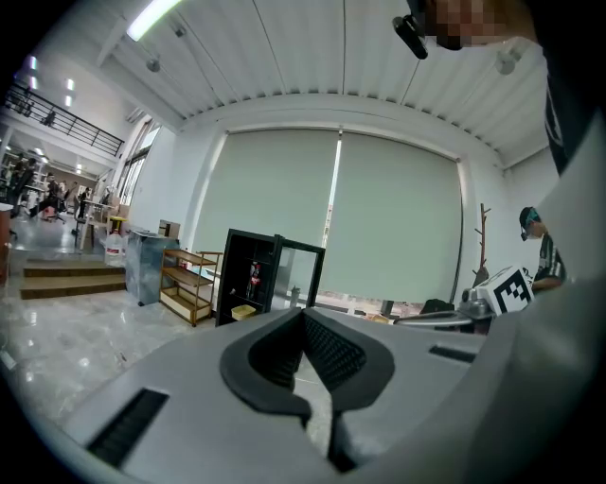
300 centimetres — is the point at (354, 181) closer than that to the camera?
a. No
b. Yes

b

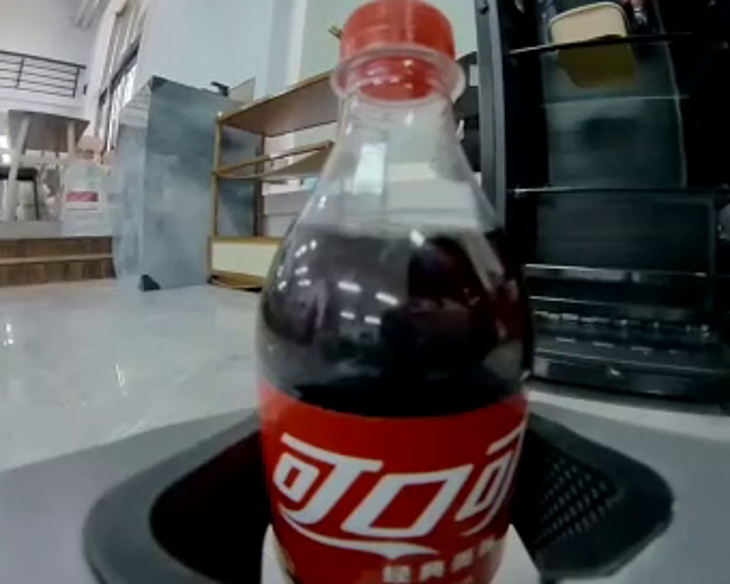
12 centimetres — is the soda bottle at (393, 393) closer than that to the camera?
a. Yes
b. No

a

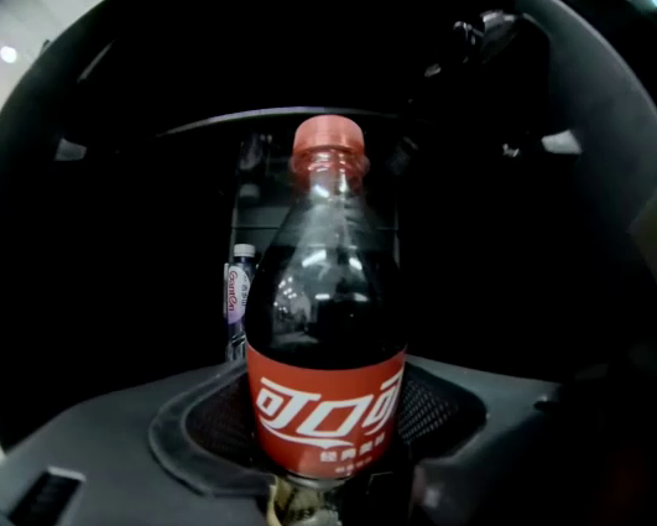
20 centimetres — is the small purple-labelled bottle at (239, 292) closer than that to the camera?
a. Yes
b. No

b

